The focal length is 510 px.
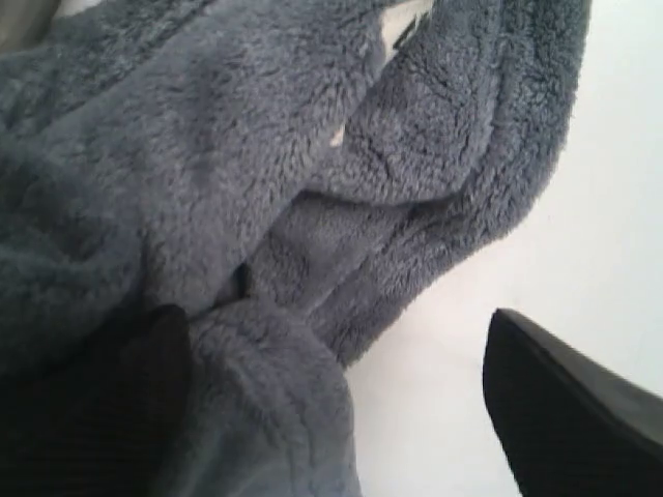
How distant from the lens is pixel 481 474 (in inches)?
7.70

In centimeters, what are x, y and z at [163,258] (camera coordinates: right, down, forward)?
(-4.2, 0.8, 13.0)

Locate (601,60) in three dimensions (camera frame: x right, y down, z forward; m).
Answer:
(0.082, -0.051, 0.156)

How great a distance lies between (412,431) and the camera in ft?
0.62

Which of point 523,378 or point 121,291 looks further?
point 121,291

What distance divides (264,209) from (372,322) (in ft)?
0.18

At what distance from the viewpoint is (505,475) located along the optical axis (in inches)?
3.84

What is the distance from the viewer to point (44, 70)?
0.14 metres

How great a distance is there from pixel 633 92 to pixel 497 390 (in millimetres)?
112

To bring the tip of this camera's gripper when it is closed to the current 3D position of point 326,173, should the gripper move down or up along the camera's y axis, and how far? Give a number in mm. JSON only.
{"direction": "up", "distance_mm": 48}

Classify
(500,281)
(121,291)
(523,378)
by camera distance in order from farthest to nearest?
(500,281), (121,291), (523,378)

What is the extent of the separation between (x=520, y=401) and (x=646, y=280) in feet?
0.37

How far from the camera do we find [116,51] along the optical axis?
138mm

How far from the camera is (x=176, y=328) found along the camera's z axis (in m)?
0.10

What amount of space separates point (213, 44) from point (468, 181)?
7.3cm

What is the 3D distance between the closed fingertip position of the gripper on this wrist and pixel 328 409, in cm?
3.0

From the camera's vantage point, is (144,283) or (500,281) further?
(500,281)

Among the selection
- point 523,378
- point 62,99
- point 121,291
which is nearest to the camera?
point 523,378

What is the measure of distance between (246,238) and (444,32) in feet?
0.25

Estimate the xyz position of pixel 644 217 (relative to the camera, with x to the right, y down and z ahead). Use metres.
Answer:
(0.103, -0.003, 0.169)

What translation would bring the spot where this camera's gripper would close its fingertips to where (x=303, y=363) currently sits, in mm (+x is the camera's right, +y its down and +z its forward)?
(-9, 4, 20)

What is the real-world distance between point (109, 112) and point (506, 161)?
0.10 metres

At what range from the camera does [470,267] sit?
173mm

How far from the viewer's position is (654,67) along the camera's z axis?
0.515 feet

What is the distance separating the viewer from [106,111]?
0.431ft

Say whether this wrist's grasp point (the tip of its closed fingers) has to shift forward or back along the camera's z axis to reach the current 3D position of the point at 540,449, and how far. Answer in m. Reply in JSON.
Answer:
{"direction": "back", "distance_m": 0.038}

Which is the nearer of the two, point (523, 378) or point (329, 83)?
point (523, 378)
